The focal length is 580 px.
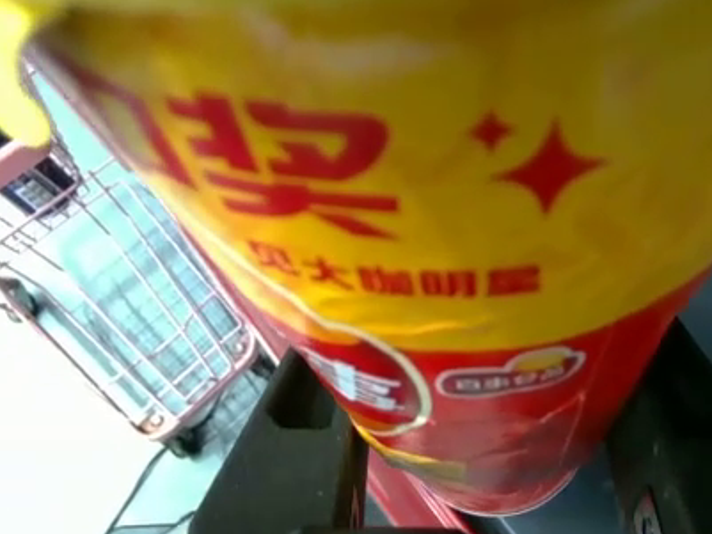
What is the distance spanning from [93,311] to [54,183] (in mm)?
733

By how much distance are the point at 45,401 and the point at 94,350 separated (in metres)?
0.135

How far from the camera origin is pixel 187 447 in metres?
1.170

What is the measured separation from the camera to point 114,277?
1.357 m

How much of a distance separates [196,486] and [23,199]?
668 millimetres

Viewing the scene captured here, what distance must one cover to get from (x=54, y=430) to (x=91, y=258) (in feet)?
1.223

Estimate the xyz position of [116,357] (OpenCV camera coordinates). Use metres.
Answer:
(-0.488, 0.189, 1.285)

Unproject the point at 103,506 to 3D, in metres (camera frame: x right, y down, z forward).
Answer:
(-0.466, 0.452, 1.163)

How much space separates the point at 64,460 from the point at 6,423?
0.167m

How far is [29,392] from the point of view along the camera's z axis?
1.305 meters

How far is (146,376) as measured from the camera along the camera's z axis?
1253 millimetres

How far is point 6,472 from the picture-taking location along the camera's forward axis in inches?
48.77

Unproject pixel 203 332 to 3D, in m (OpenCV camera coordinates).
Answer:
(-0.311, 0.139, 1.273)

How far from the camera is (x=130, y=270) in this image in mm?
1356

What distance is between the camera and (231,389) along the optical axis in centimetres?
121.6

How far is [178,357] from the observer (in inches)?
49.71

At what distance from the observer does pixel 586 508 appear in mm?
179
